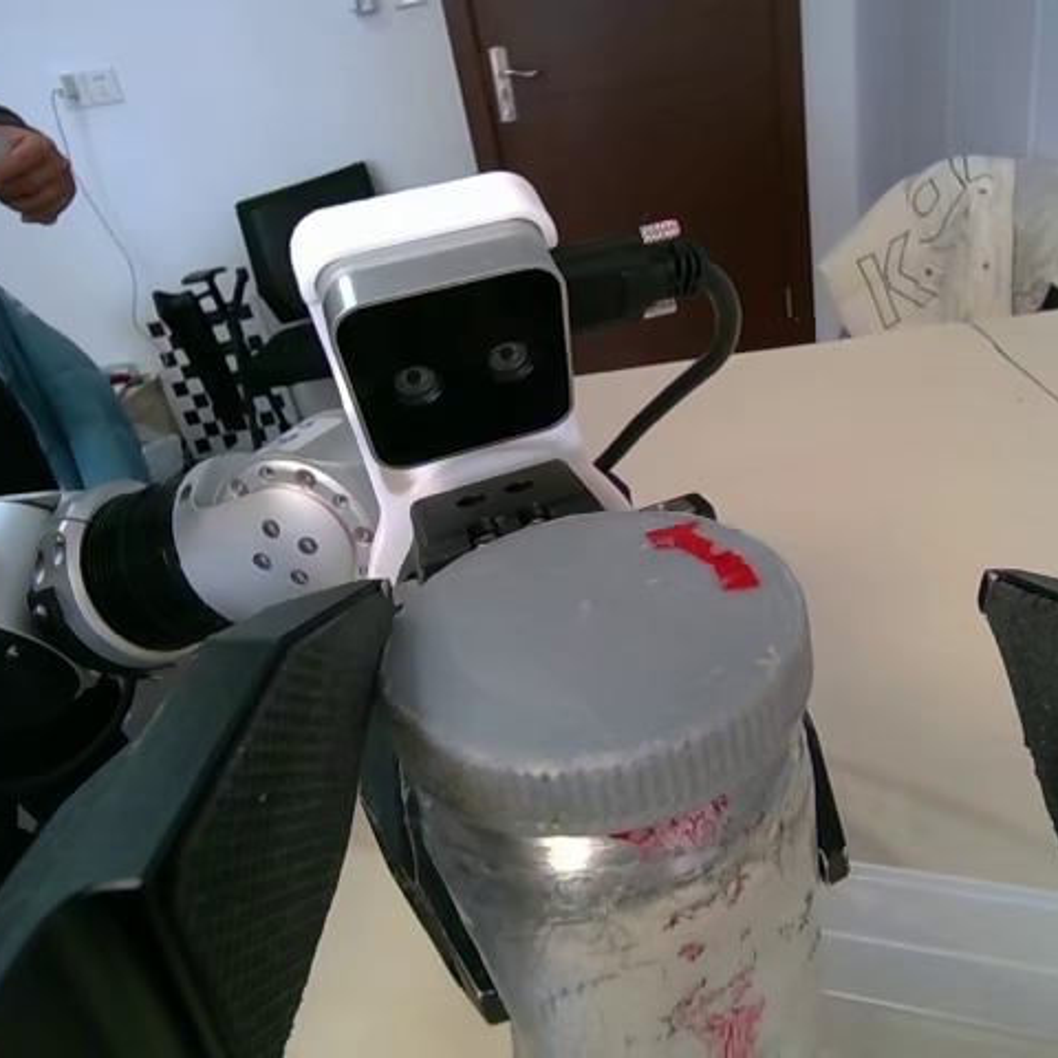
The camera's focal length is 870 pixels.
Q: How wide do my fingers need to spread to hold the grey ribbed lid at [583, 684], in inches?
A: Somewhere near 1.7 inches.
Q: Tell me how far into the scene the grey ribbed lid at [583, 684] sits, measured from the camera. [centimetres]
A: About 8.6 centimetres from the camera.
